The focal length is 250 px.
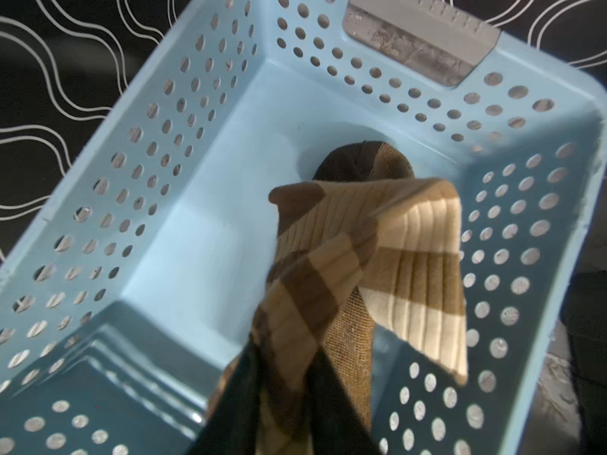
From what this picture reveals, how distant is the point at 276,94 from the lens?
205 millimetres

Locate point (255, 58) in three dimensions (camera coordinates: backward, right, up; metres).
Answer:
(-0.194, -0.038, 0.125)

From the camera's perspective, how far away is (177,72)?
5.10 inches

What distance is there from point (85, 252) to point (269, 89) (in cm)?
16.7

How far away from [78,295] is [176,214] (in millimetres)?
73

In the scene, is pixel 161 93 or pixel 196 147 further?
pixel 196 147

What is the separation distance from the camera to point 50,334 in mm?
131

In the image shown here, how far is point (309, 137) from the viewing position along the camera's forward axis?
0.203m

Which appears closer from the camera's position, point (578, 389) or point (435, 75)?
point (435, 75)

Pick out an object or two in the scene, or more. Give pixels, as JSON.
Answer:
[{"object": "brown striped sock", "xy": [380, 244]}]

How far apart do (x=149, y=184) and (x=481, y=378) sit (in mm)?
198

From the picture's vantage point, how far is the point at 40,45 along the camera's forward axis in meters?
0.140

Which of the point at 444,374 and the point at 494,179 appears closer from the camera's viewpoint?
the point at 444,374

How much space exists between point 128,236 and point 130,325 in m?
0.063

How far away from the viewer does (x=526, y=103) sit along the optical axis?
0.149 metres

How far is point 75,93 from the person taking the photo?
17.2 centimetres

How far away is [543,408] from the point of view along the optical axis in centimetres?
19.3

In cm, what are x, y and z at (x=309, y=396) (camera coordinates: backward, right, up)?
(-7.6, 0.1, -4.6)
